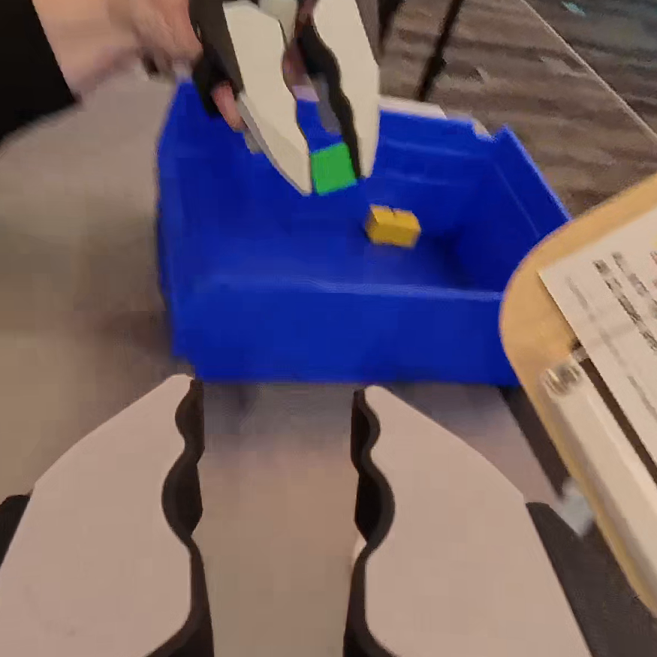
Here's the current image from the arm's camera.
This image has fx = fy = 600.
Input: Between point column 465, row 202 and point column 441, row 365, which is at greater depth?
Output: Between point column 465, row 202 and point column 441, row 365, the object deeper in the scene is point column 465, row 202.
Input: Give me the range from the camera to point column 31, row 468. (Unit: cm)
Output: From the lens, point column 31, row 468 is about 32.7 centimeters away.
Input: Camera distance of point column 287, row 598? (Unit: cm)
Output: The scene depth at point column 287, row 598 is 31.6 centimeters.
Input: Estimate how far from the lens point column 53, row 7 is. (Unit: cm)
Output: Judging by eye, point column 53, row 7 is 37.1 centimeters from the camera.
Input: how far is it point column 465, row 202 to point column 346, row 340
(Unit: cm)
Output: As the crow flies, point column 465, row 202 to point column 346, row 340 is 26.1 centimeters.
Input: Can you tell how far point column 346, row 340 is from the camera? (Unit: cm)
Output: The z-distance from the camera to point column 346, row 340 is 39.6 centimeters.
